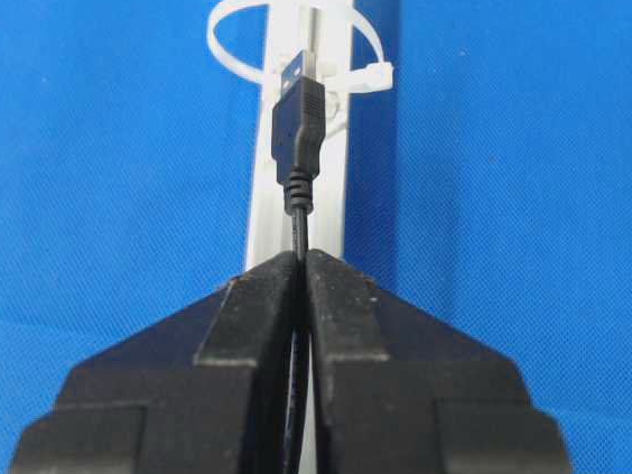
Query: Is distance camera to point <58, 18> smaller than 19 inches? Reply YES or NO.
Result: YES
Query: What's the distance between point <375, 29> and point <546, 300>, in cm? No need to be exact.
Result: about 12 centimetres
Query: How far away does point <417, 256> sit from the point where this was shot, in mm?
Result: about 256 millimetres
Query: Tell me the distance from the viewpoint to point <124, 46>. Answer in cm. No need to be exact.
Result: about 27 centimetres
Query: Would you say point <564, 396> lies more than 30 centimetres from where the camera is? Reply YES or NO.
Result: NO
